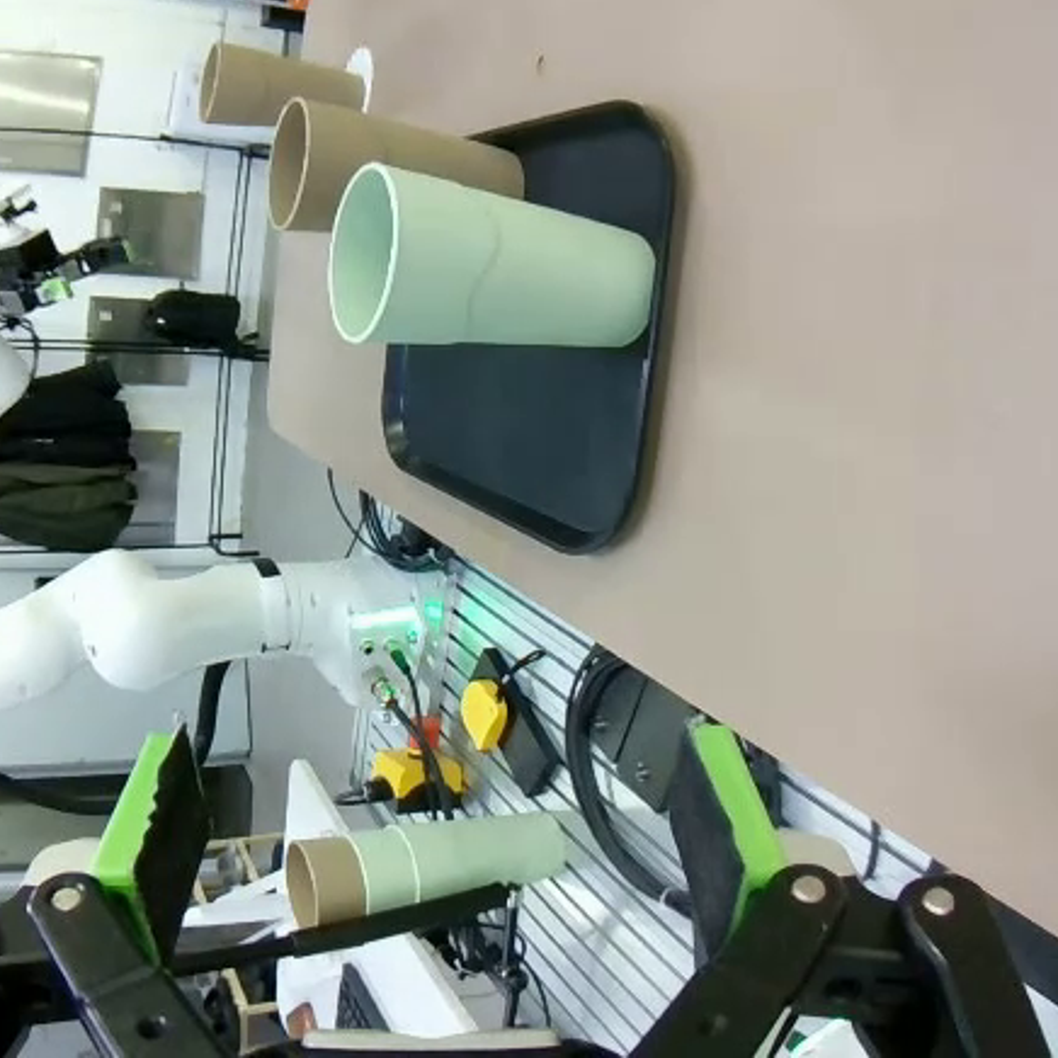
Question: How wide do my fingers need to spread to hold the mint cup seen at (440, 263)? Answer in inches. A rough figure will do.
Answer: Approx. 3 in

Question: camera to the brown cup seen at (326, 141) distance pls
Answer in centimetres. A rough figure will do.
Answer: Approx. 49 cm

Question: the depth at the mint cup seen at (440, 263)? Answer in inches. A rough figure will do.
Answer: Approx. 15 in

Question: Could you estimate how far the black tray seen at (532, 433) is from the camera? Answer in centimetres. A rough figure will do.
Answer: Approx. 56 cm

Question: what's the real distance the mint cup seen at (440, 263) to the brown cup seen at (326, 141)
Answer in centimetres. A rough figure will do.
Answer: Approx. 16 cm

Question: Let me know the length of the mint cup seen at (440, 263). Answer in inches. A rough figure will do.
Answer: Approx. 7 in

